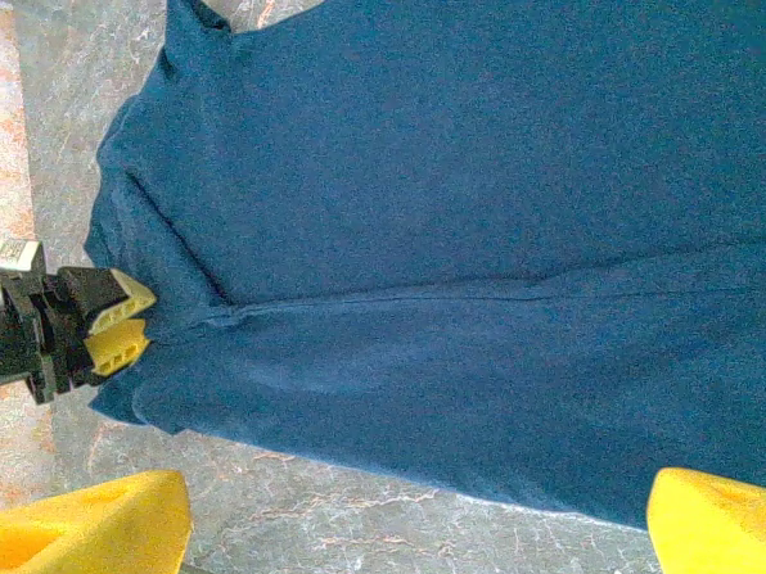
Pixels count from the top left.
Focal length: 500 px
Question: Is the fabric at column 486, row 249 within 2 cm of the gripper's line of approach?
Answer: No.

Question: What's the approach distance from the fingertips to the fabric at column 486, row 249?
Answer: 18.3 cm.

